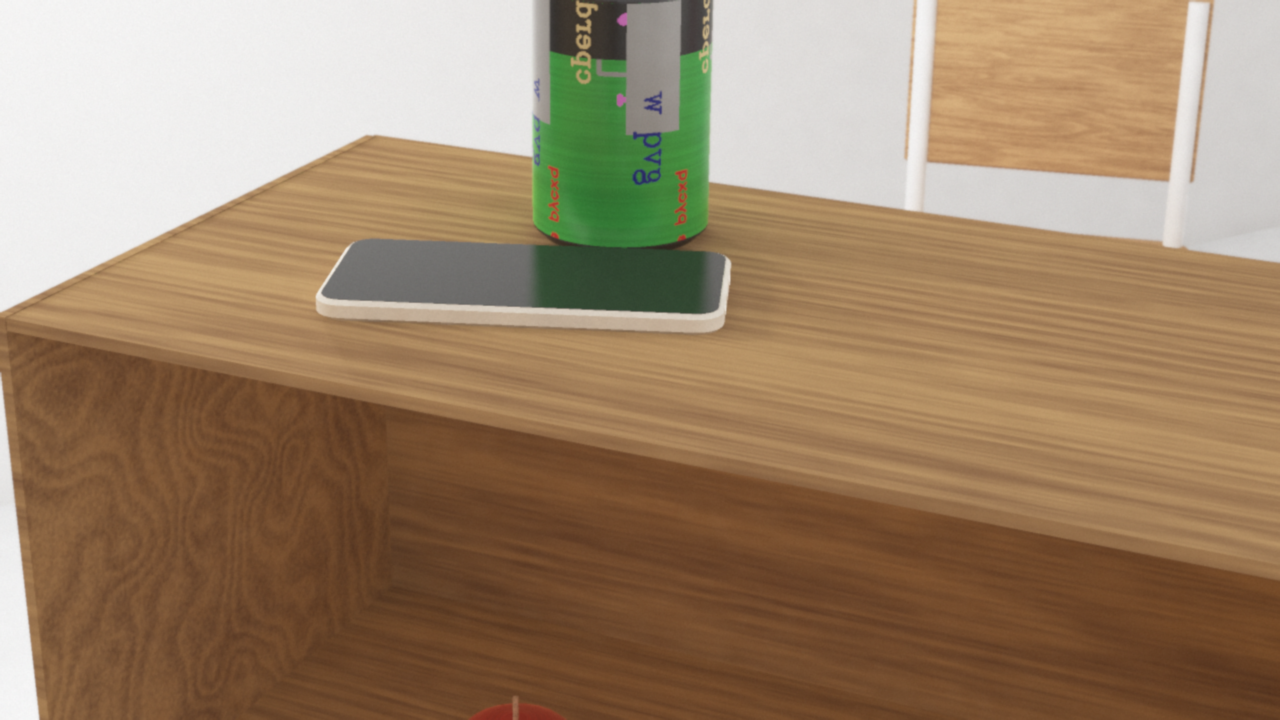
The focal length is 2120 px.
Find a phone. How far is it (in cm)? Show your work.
Pixel: (528, 286)
Endpoints: (327, 278), (727, 294)
Size in pixels = √((727 − 327)² + (294 − 278)²) = 400 px
Physical size ≈ 15.4 cm
Depth = focal length × physical size ÷ size in pixels = 2120 × 15.4 ÷ 400 = 81.6 cm
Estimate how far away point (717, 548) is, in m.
1.026
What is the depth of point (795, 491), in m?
0.997
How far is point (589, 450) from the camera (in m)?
1.036
